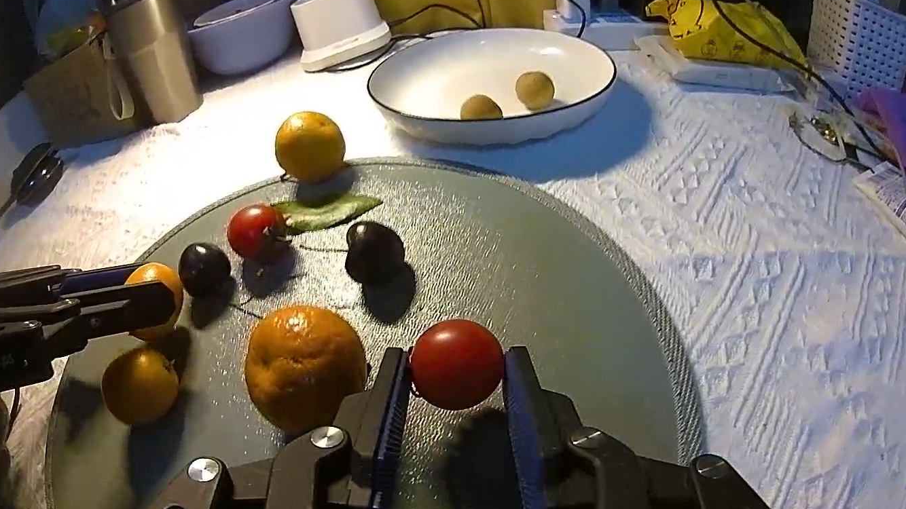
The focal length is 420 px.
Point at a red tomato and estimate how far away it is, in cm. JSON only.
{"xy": [456, 364], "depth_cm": 11.2}
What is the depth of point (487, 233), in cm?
19.8
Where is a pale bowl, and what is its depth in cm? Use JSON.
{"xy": [244, 36], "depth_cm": 38.2}
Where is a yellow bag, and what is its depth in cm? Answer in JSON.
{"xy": [719, 23], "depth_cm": 25.3}
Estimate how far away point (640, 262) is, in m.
0.176
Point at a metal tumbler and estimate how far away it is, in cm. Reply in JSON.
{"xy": [155, 50], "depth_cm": 30.9}
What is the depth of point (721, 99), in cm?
27.4
